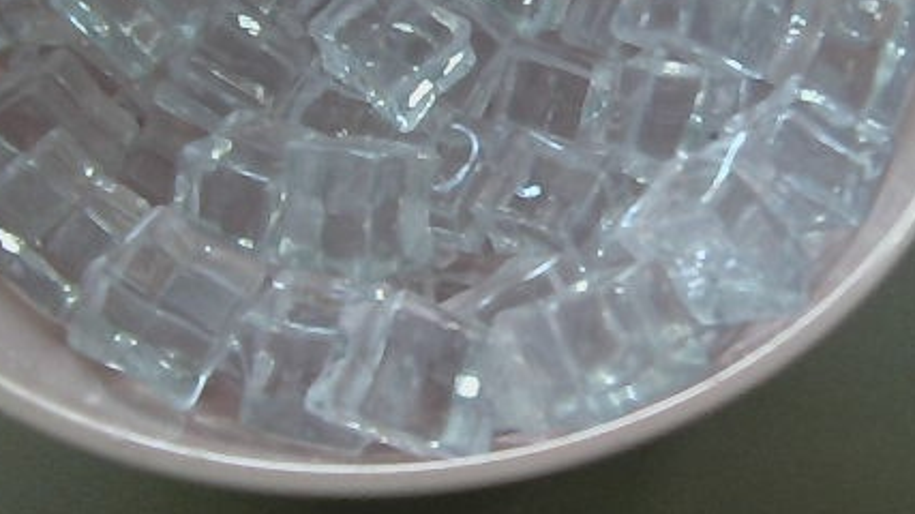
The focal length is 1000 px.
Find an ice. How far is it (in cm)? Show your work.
Location: (52, 210)
Endpoints: (4, 279), (97, 167)
Size in the image = √((97 - 4)² + (279 - 167)²) = 146 px
Physical size ≈ 2.6 cm
Distance = focal length × physical size / size in the image = 1000 × 2.6 / 146 = 17.8 cm
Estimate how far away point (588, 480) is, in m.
0.22
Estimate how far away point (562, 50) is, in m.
0.21
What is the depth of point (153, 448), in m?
0.12
